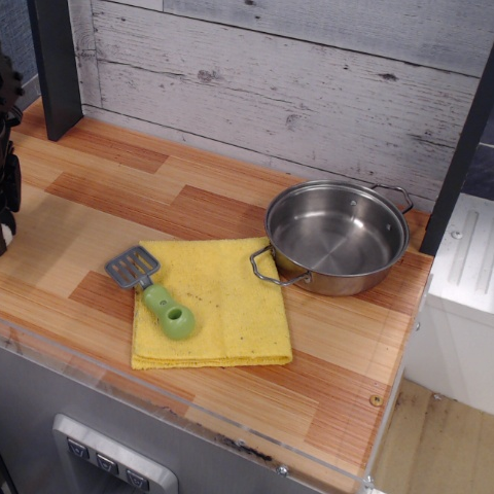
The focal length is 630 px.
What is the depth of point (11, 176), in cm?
47.1
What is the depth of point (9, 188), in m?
0.48
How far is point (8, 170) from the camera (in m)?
0.47
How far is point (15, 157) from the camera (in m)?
0.47
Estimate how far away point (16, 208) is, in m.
0.50
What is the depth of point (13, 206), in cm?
49.9
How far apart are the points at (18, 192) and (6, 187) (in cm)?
1.0
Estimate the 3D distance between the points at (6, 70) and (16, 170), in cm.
10.8
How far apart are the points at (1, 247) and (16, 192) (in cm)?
4.8
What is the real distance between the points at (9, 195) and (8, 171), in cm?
2.8
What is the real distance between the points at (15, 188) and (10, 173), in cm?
1.8
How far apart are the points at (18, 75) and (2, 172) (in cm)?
7.3
